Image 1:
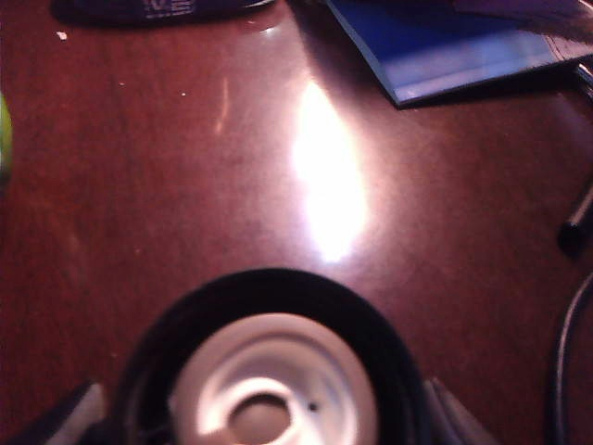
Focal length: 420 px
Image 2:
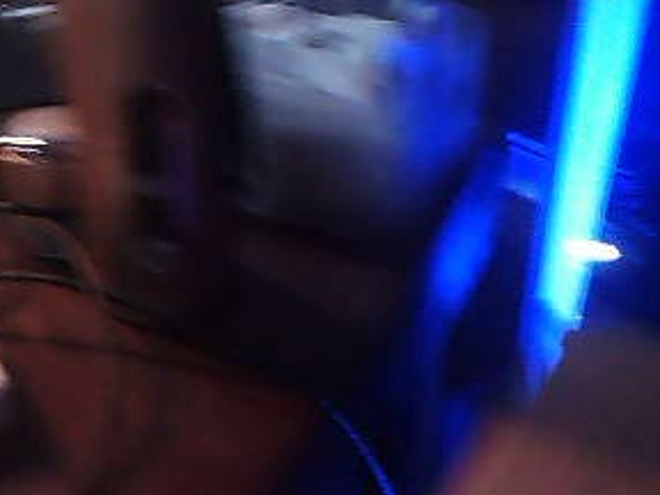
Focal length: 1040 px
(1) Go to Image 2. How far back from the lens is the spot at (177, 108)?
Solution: About 44.9 centimeters from the camera.
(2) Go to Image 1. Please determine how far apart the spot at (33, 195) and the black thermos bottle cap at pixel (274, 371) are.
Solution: It comes to 11.6 centimeters.
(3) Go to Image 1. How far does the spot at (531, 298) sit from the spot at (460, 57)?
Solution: I'd say 13.2 centimeters.
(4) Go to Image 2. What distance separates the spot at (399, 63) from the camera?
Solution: 53.1 centimeters.
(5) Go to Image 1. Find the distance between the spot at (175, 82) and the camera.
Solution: Its depth is about 19.7 centimeters.
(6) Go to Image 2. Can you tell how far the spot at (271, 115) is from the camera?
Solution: Around 54.6 centimeters.
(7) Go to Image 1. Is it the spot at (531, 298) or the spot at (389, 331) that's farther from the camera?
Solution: Probably the spot at (531, 298).
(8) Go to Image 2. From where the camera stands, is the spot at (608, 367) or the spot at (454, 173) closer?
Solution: It looks like the spot at (608, 367) is nearer.
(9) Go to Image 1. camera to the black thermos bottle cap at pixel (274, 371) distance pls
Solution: I'd estimate 9.4 centimeters.
